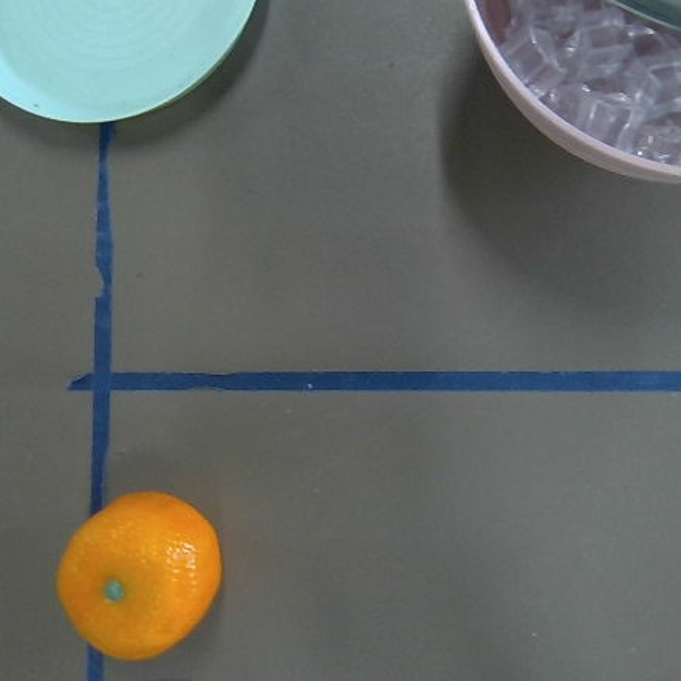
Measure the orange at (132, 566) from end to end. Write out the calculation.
Actual span ~ 7.0 cm
Edges: (87, 521), (193, 627)
Apparent span = sqrt((193 - 87)**2 + (627 - 521)**2) = 150 px
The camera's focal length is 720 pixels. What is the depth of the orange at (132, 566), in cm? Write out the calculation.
Depth = focal length * actual span / apparent span = 720 * 7.0 / 150 = 33.6 cm
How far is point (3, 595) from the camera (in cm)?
38.7
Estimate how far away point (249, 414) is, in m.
0.377
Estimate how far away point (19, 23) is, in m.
0.405
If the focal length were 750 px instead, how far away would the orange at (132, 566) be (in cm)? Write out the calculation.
Depth = focal length * actual span / apparent span = 750 * 7.0 / 150 = 35.0 cm
